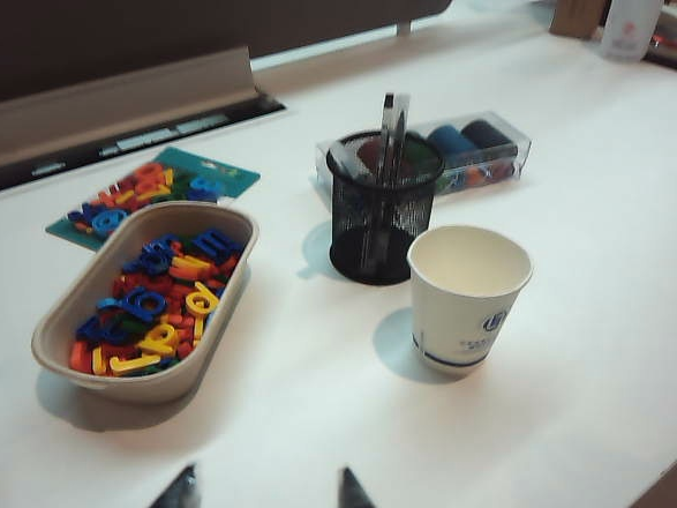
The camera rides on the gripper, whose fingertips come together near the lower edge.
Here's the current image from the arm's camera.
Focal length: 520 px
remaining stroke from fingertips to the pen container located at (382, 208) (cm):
29.7
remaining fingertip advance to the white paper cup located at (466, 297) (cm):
19.4
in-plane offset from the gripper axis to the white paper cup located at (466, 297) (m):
0.093 right and 0.076 down
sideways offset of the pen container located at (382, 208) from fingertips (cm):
5.4 right
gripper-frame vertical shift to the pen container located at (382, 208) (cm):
6.2 down
